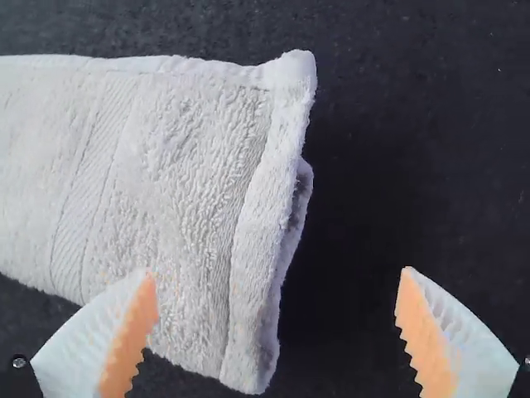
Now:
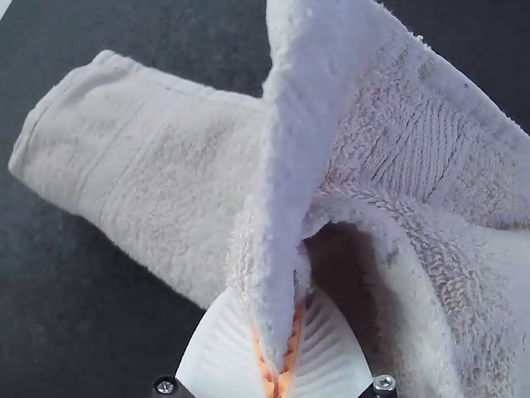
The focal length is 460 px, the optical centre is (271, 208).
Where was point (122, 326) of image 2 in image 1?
out of view
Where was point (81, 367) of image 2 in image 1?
out of view
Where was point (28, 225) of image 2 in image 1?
out of view
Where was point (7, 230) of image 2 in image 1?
out of view
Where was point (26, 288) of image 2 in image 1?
out of view
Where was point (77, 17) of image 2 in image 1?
out of view
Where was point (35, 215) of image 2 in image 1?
out of view
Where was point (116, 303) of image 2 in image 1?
out of view
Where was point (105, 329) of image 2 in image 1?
out of view
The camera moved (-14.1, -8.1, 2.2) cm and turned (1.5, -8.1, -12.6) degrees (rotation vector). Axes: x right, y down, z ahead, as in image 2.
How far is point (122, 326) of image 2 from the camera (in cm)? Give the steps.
Match in image 1: out of view, so can't triangulate
Depth ≈ 25.0 cm
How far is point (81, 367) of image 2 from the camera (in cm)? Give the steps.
Match in image 1: out of view, so can't triangulate
Depth ≈ 25.6 cm
